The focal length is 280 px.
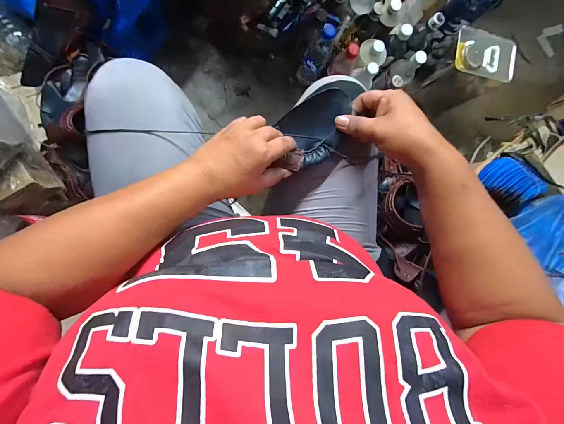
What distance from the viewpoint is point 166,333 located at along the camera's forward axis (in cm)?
15.3

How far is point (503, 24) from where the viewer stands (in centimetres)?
109.4

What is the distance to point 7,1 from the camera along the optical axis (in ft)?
2.066

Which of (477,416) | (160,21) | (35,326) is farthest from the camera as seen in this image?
(160,21)

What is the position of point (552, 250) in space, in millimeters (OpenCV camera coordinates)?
(499, 71, 510)

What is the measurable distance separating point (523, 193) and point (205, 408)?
0.776 m

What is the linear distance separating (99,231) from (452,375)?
0.275 metres

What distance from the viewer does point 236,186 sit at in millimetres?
318

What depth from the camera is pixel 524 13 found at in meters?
1.042

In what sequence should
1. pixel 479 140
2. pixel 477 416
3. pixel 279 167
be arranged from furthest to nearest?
pixel 479 140, pixel 279 167, pixel 477 416

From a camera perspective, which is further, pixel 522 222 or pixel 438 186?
pixel 522 222

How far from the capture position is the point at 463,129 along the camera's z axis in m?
0.894

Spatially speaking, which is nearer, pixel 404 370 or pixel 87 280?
pixel 404 370

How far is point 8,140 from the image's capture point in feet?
1.612

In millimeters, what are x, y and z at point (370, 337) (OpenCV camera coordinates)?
(53, 75, 166)

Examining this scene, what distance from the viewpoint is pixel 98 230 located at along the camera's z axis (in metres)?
0.234

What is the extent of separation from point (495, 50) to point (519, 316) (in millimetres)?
697

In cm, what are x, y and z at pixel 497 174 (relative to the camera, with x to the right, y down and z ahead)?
(50.8, -8.9, 65.1)

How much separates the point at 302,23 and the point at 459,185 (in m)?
0.680

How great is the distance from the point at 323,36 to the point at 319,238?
1.851 feet

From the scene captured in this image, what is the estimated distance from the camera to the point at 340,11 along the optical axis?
2.497 ft

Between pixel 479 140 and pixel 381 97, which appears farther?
pixel 479 140

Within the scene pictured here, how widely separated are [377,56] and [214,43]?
44.2 centimetres
